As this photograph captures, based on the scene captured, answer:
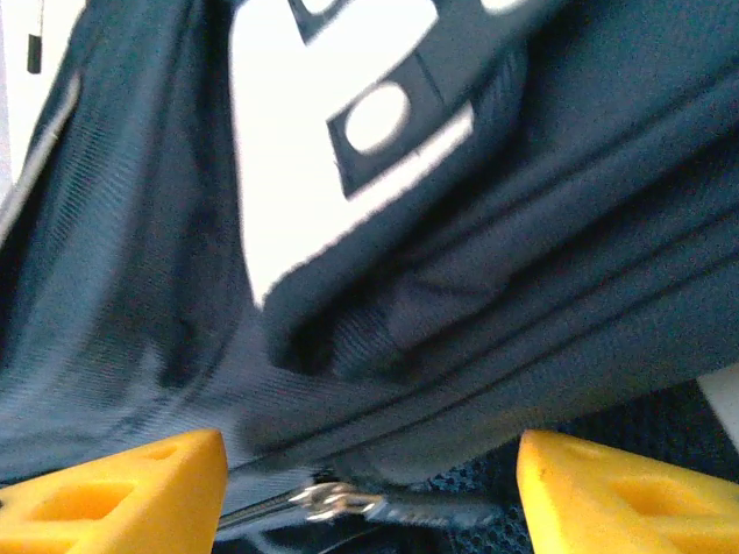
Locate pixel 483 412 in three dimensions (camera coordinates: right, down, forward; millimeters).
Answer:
(25, 29, 99)

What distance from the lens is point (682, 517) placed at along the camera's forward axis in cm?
6.1

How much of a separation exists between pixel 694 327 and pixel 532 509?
45mm

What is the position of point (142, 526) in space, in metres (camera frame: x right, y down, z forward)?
(-0.031, 0.034, 0.061)

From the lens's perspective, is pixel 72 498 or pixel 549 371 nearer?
pixel 72 498

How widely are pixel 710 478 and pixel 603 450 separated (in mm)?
15

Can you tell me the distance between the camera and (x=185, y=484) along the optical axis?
0.074 m

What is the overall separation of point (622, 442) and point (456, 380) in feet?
0.272

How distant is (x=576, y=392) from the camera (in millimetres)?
91

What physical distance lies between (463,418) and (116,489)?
6.7 centimetres

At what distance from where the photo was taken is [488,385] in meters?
0.097

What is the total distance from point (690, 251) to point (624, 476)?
0.040 m

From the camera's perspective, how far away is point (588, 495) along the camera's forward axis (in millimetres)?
66

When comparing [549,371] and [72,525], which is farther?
[549,371]

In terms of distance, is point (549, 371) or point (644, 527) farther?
point (549, 371)

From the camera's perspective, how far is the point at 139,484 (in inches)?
2.69

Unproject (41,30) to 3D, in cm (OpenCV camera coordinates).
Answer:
(-36.9, -27.7, 51.3)

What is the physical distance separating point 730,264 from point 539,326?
0.109 ft

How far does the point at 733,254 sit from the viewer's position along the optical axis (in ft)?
0.253

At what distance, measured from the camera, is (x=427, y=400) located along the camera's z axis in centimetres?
10.2

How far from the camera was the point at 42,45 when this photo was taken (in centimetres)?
51.6
